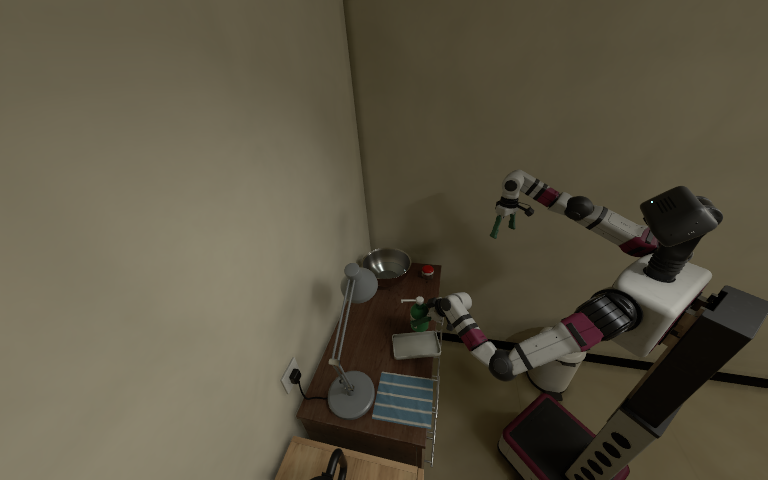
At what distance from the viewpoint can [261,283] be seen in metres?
0.750

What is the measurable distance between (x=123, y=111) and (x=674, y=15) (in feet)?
5.196

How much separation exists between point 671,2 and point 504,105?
1.841ft

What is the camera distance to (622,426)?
917 mm

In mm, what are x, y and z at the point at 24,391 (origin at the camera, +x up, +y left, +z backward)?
(-182, 431, -332)

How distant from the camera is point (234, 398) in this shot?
26.79 inches

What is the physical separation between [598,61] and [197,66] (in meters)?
1.329

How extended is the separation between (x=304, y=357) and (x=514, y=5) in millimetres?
1510

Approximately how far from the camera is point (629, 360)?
6.036ft

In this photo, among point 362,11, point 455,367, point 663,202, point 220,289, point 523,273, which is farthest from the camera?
point 455,367

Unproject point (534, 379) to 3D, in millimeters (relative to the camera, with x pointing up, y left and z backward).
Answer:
(-907, -979, -1799)

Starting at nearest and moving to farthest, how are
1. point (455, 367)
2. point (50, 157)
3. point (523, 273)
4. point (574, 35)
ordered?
point (50, 157) → point (574, 35) → point (523, 273) → point (455, 367)

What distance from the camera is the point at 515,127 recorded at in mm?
1237

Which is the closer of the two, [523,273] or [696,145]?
[696,145]

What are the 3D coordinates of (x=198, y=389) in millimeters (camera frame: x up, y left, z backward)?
(-311, 386, -575)

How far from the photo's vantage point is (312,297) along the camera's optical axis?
41.36 inches

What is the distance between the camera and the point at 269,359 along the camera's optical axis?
811 millimetres

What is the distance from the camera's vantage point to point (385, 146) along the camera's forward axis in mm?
1415

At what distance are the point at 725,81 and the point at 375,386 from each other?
1696 millimetres

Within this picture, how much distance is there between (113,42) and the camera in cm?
39.2

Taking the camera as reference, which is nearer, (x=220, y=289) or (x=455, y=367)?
(x=220, y=289)

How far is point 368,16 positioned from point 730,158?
1.586 meters
